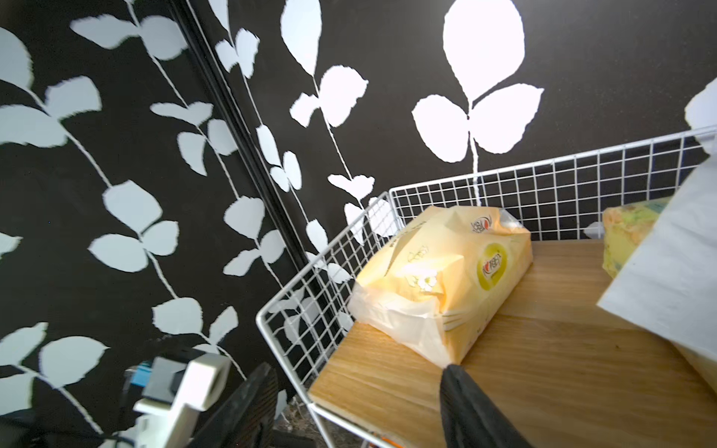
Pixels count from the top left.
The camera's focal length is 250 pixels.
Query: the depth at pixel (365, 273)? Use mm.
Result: Pixel (365, 273) is at a depth of 196 mm.
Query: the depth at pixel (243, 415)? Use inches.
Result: The distance between the lens and pixel (243, 415) is 2.7 in.
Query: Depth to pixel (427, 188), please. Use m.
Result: Seen from the camera, pixel (427, 188) lies at a depth of 0.371 m.
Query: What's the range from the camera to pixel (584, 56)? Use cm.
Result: In this image, the depth of pixel (584, 56) is roughly 21.3 cm.
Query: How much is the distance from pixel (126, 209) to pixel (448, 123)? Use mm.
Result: A string stretched from pixel (126, 209) to pixel (448, 123) would measure 595 mm.
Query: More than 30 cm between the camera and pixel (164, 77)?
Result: Yes.
